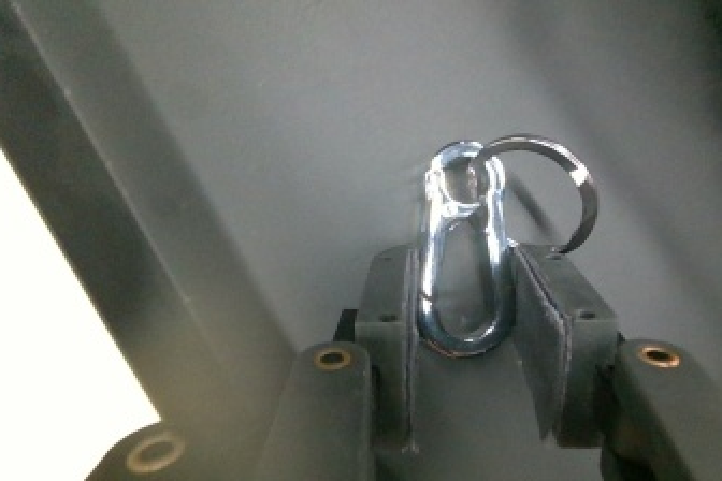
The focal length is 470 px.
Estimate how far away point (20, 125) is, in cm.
9.2
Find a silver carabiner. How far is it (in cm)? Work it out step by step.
Position in the image: (445, 209)
Endpoints: (422, 249), (508, 249)
Apparent size = 508 - 422 = 86 px
Real size ≈ 1.7 cm
Distance = focal length * real size / apparent size = 470 * 1.7 / 86 = 9.3 cm
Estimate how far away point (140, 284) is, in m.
0.10
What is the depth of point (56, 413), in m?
0.11
